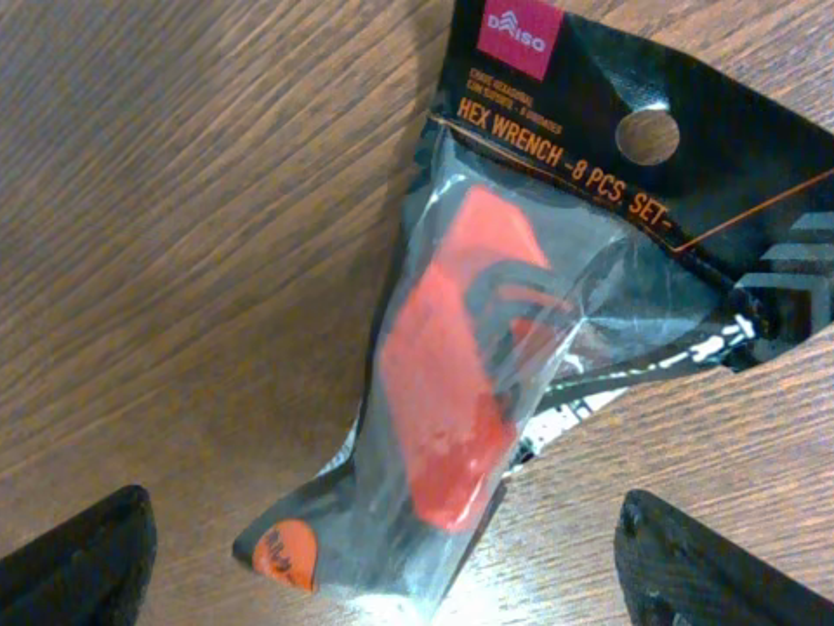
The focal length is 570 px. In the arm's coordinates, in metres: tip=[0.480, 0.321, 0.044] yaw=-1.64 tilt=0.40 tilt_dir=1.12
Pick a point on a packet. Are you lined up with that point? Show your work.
Packet: at (602, 272)
Where the gripper would land: (413, 467)
Error right in the picture ~ 0.030 m
Error up in the picture ~ 0.039 m
Picture right, in the arm's axes = (cos(yaw), sin(yaw)) = (cos(-1.64), sin(-1.64)) = (-0.069, -0.998)
Picture up, in the arm's axes = (-sin(yaw), cos(yaw)) = (0.998, -0.069)
Move = error right * picture right + error up * picture up = 0.030 * (-0.069, -0.998) + 0.039 * (0.998, -0.069) = (0.037, -0.033) m
Target = tip + move = (0.480, 0.321) + (0.037, -0.033) = (0.517, 0.288) m
Length of the move = sqrt(0.037**2 + (-0.033)**2) = 0.050 m
Lined up (within 0.02 m)? 0.050 >= 0.02, so no
